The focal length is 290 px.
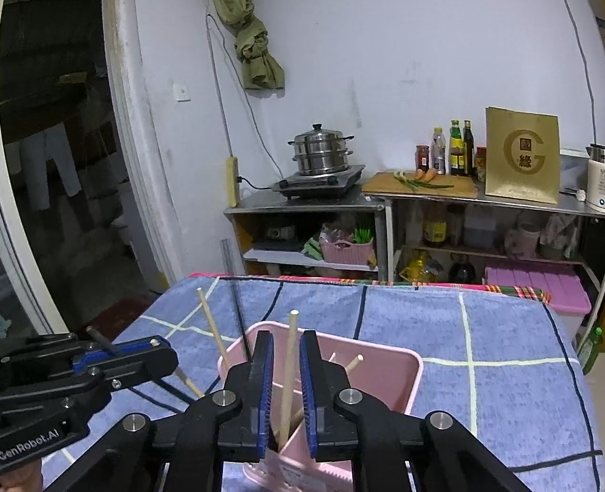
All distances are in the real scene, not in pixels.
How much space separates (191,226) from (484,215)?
1316 millimetres

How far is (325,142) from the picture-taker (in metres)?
1.211

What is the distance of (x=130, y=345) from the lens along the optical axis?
0.139 metres

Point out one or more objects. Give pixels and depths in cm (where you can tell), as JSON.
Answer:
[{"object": "pink divided utensil holder", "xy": [400, 369], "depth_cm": 19.6}, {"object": "wooden chopstick", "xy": [291, 357]}, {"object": "doorway", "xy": [48, 185], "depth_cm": 187.4}]

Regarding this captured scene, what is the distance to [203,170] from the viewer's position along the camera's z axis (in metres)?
1.215

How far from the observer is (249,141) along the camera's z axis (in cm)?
145.9

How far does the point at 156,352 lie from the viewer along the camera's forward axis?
138 millimetres

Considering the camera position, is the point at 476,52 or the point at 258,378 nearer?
the point at 258,378

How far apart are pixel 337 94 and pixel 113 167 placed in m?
2.376

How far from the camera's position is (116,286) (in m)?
2.317

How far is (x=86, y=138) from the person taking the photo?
90.44 inches

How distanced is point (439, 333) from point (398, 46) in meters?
1.365

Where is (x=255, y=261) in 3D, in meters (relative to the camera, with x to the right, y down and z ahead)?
(-0.233, 0.074, 1.450)

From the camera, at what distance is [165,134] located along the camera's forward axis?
1030 mm

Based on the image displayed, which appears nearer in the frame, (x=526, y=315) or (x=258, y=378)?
(x=258, y=378)

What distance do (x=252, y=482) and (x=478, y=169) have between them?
4.527 feet

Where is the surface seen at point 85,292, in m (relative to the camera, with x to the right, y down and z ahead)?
(-2.154, 0.427, 2.306)

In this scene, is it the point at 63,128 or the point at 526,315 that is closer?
the point at 526,315
